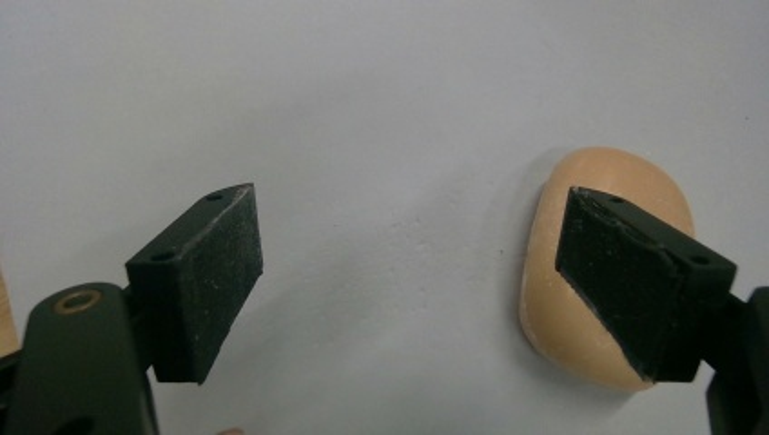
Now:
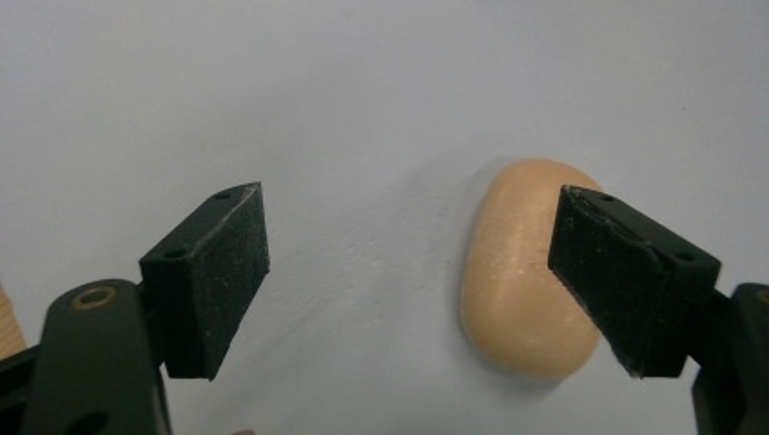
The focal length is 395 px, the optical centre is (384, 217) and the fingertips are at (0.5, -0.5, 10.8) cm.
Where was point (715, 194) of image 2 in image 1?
out of view
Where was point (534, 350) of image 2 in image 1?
[609, 353]
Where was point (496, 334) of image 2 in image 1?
[566, 331]
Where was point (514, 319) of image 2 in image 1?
[584, 317]
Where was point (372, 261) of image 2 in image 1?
[418, 244]
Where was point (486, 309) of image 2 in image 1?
[555, 301]
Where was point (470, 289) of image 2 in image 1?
[533, 280]
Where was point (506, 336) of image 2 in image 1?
[579, 334]
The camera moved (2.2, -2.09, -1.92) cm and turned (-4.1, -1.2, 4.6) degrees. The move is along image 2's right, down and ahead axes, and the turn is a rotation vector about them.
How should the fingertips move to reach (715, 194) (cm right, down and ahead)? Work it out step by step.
Same point in image 1: out of view, so can't triangulate
Depth ≈ 19.8 cm
Right of the camera ≈ 16.8 cm
Down from the camera ≈ -1.2 cm
From the fingertips = (right, down, depth) − fingertips = (16.8, -1.2, 19.8) − (0.5, -0.5, 10.8) = (16.3, -0.7, 9.0) cm
Between the fingers? no
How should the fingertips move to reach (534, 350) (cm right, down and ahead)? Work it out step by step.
Same point in image 1: (609, 353)
Lens distortion: small
With the camera's turn undone = (609, 353) rotated by (4.1, 1.2, -4.6) degrees = (624, 305)
Shift in x = 624 − 534 = 90 px
Pixels from centre = 624 − 384 = 240 px
Depth = (focal length × move right − pixels from centre × move ahead) ÷ shift = (395 × 2.2 − 240 × (-1.92)) ÷ 90 = (869 − (-460.8)) ÷ 90 = 1329.8 ÷ 90 = 14.8 cm
Right of the camera = (x − centre x) × depth ÷ focal length = (534 − 384) × 14.8 ÷ 395 = 5.6 cm
Down from the camera = (y − centre y) × depth ÷ focal length = (350 − 217) × 14.8 ÷ 395 = 5.0 cm
From the fingertips = (right, down, depth) − fingertips = (5.6, 5.0, 14.8) − (0.5, -0.5, 10.8) = (5.1, 5.5, 4.0) cm
Between the fingers? no
